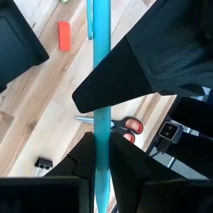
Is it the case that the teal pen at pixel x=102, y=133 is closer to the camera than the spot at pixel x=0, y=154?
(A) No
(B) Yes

(B)

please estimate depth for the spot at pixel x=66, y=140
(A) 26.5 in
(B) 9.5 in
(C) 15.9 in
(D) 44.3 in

(C)

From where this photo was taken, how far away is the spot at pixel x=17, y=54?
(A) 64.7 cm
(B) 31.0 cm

(B)

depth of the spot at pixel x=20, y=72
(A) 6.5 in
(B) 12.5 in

(B)

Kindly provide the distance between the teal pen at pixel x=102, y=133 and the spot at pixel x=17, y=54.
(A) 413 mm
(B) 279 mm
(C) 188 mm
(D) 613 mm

(B)

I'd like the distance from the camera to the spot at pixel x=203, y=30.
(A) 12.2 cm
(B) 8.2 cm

(B)

